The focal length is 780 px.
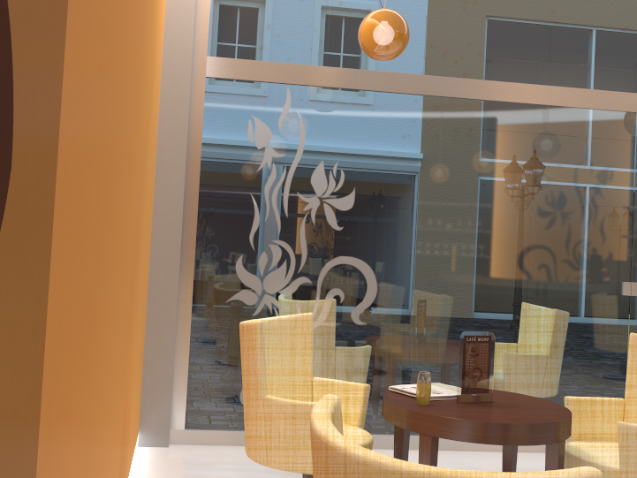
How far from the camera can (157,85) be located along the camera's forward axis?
4.75 m

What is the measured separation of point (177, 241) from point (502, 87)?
2.57 meters

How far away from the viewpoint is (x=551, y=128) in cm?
575

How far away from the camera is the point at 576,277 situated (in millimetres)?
5781

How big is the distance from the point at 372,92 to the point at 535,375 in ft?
7.67

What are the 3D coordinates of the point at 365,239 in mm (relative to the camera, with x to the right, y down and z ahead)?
(327, -1, 5510)

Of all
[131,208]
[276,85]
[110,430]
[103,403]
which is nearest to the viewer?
[103,403]

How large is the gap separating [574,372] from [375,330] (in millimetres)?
1506

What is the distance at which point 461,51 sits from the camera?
564 cm

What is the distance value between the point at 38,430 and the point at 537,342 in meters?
4.97

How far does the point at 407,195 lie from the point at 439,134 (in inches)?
19.5

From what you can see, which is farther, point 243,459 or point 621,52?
point 621,52

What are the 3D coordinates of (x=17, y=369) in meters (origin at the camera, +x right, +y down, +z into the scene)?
(-0.39, 0.17, 1.01)

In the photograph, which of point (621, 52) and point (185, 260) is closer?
point (185, 260)

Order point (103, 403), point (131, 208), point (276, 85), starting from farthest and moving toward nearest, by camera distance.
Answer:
point (276, 85), point (131, 208), point (103, 403)

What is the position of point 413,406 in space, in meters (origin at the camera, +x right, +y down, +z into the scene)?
(0.42, 0.76, 3.58)

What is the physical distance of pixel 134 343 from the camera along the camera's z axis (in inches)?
154

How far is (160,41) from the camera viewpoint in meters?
4.74

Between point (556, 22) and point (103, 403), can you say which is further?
point (556, 22)

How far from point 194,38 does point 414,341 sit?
2.60 meters

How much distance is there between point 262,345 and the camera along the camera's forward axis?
3.64m

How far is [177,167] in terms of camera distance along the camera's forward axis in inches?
205

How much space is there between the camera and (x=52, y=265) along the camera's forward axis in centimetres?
123
